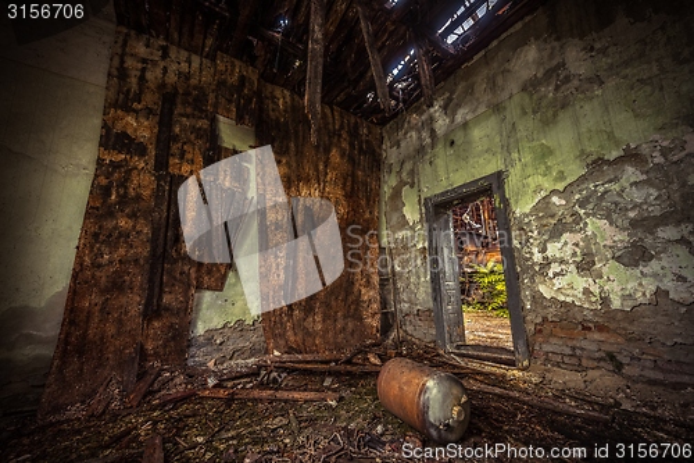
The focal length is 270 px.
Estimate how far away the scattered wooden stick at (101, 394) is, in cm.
265.4
